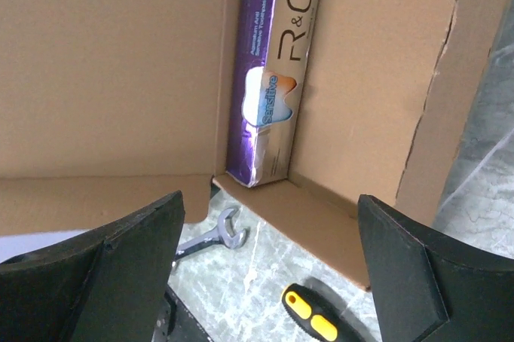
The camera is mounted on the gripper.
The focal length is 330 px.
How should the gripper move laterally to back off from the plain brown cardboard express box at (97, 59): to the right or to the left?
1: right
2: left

1

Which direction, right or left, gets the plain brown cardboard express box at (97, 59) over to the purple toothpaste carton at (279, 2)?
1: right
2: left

1

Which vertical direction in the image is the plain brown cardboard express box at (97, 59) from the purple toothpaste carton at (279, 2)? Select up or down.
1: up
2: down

2

